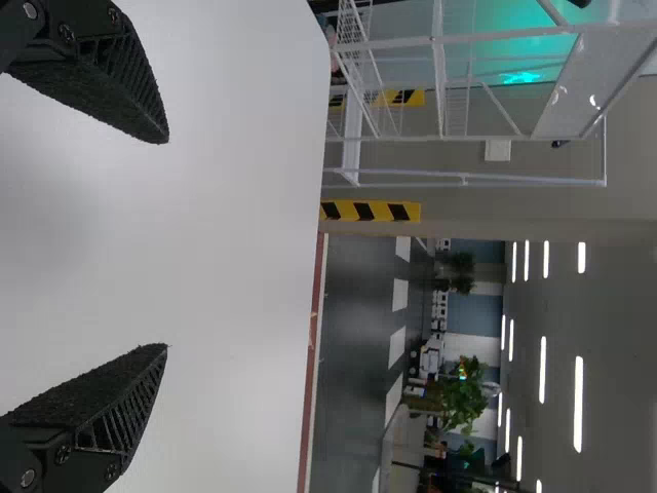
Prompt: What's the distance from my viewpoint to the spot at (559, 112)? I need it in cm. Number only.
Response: 135.4

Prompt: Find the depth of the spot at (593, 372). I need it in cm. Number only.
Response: 505.1

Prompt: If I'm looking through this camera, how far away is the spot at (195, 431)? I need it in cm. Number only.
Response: 33.6

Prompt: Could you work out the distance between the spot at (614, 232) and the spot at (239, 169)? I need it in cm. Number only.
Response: 231.9

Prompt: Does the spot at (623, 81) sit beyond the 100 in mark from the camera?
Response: No.

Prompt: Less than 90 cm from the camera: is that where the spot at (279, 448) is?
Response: Yes.

